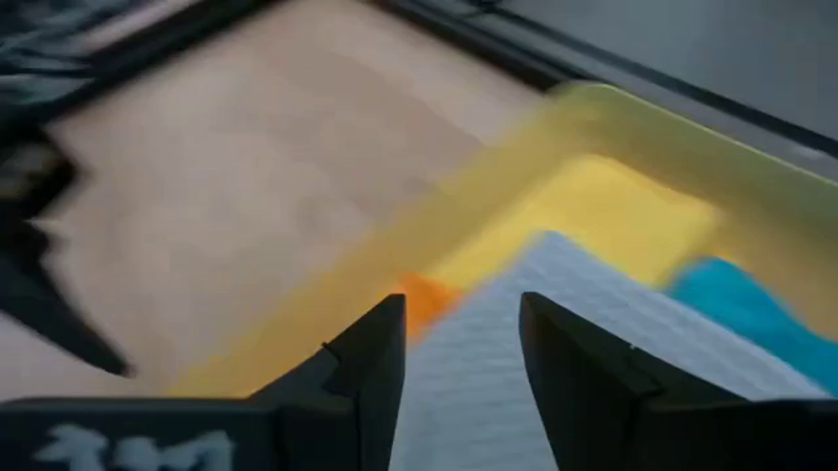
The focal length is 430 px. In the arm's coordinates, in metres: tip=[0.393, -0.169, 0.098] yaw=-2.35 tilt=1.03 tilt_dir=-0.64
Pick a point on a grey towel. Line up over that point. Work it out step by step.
Grey towel: pixel (491, 360)
Where the gripper would land: (477, 363)
Error right in the picture ≈ 0.005 m
Error up in the picture ≈ 0.001 m
Picture right, in the arm's axes = (cos(yaw), sin(yaw)) = (cos(-2.35), sin(-2.35)) = (-0.703, -0.711)
Picture up, in the arm's axes = (-sin(yaw), cos(yaw)) = (0.711, -0.703)
Move = error right · picture right + error up · picture up = 0.005 · (-0.703, -0.711) + 0.001 · (0.711, -0.703) = (-0.003, -0.004) m
Target = tip + move = (0.393, -0.169) + (-0.003, -0.004) = (0.390, -0.173) m
Distance to move = √((-0.003)² + (-0.004)²) = 0.005 m
Lined up to begin with (within 0.02 m)? 0.005 < 0.02, so yes
